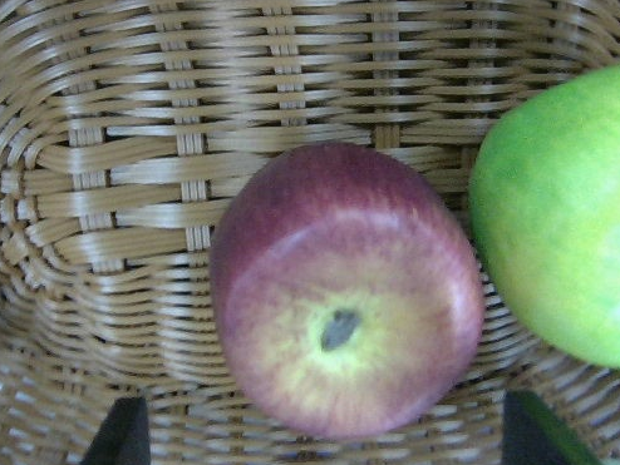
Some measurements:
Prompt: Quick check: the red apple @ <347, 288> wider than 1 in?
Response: Yes

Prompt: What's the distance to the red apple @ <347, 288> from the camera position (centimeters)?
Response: Approximately 13.9 cm

